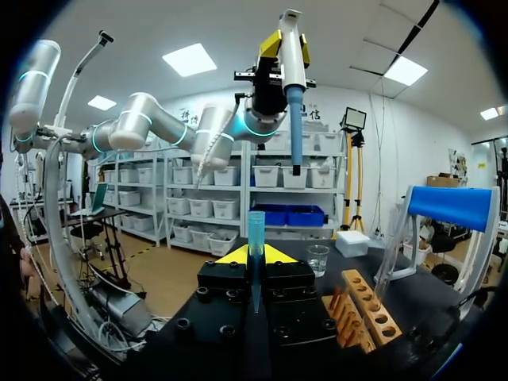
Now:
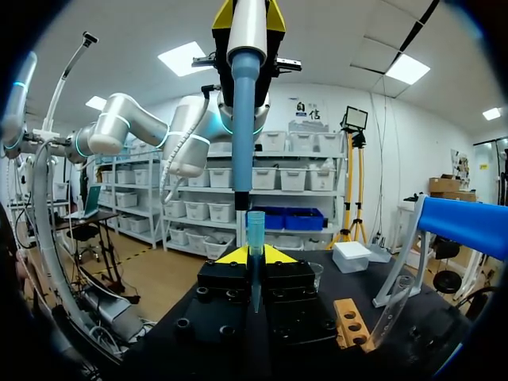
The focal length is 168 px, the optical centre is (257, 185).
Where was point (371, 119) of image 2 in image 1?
[370, 119]
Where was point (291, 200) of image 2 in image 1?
[293, 197]
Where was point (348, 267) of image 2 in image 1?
[350, 253]
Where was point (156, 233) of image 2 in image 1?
[160, 231]
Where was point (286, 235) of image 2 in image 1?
[288, 231]
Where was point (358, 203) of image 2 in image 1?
[357, 200]
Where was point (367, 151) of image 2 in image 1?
[365, 150]
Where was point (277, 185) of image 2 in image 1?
[280, 182]
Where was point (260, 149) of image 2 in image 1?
[263, 148]
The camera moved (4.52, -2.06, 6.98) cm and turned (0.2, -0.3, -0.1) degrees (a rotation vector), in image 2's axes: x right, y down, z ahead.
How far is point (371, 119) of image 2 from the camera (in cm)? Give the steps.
Same point in image 1: (370, 119)
Lens distortion: too large to triangulate
Depth ≈ 207.2 cm
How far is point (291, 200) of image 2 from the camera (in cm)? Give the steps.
Same point in image 1: (293, 197)
Lens distortion: small
With the camera's turn undone = (293, 197) rotated by (-0.2, 0.3, 0.1) degrees = (294, 198)
Disparity in x = 294 - 291 = 3 px, too small to triangulate
Depth ≈ 230.9 cm
